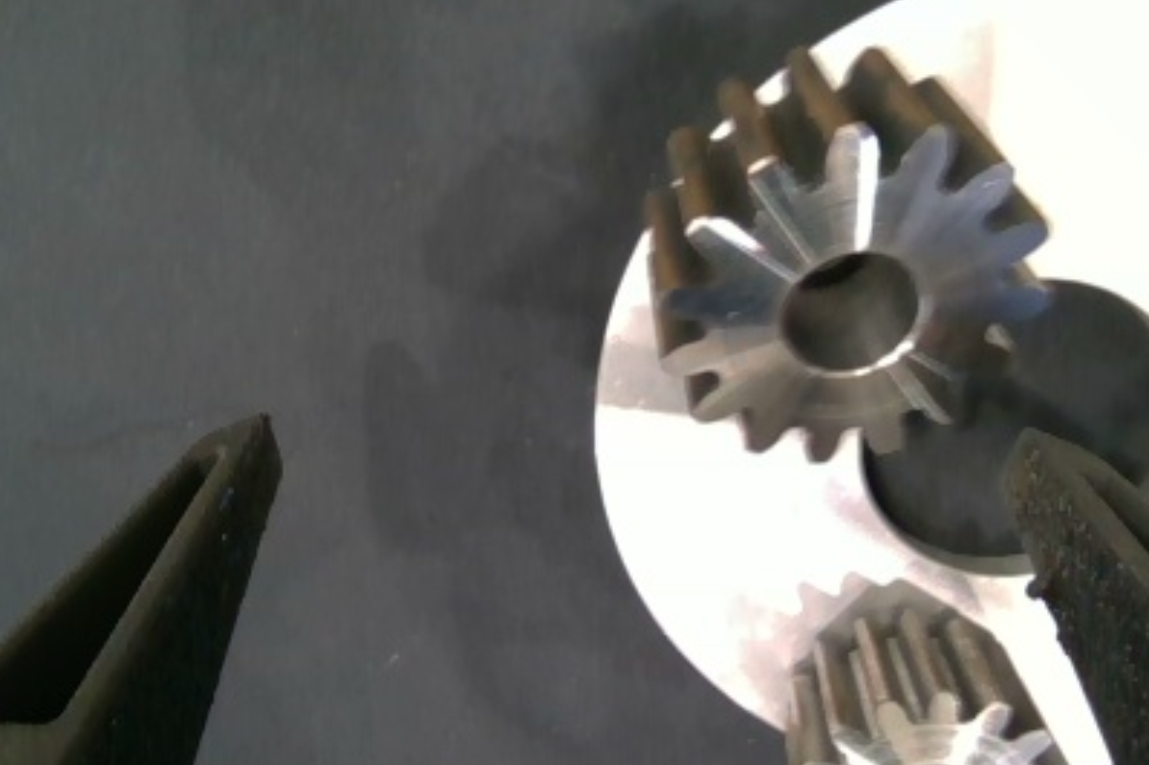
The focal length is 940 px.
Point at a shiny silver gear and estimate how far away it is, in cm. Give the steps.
Location: (899, 220)
Endpoints: (709, 374), (992, 212)
Size in pixels = sqrt((992 - 709)**2 + (374 - 212)**2) = 326 px
True size ~ 3.3 cm
Depth = focal length * true size / size in pixels = 940 * 3.3 / 326 = 9.5 cm
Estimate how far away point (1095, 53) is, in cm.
12.8
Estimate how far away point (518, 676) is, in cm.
18.8
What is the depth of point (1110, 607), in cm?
9.9
